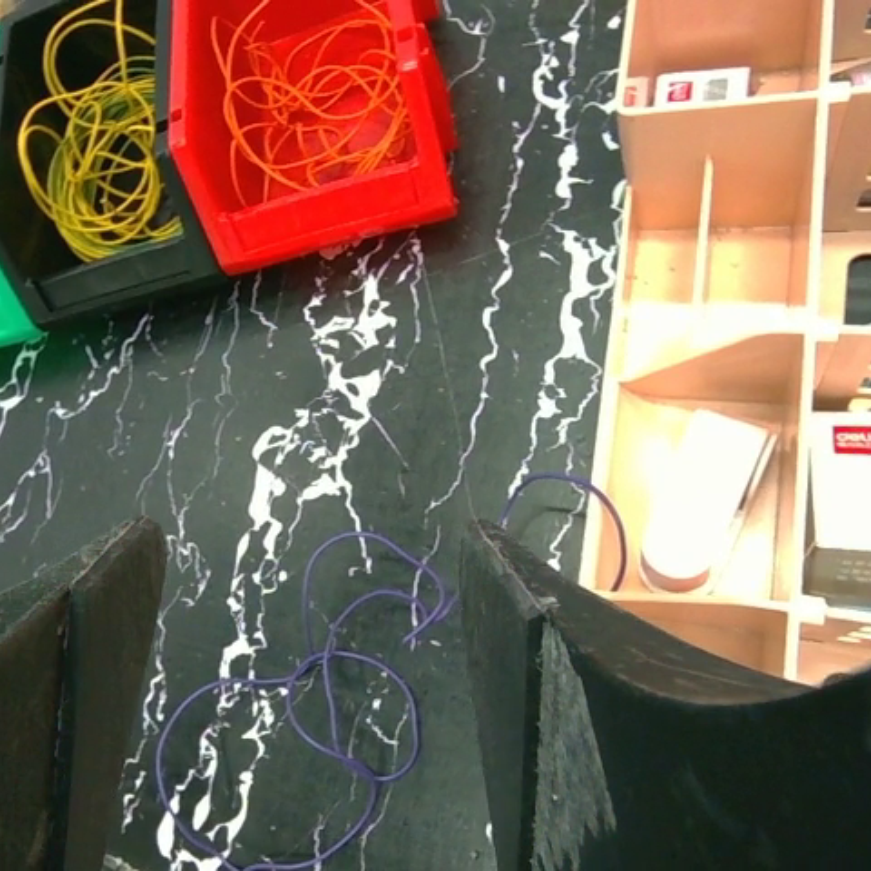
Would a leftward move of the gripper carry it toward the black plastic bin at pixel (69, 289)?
yes
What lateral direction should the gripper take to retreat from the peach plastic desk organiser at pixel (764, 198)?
left
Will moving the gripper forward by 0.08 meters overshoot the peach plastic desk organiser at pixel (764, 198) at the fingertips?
no
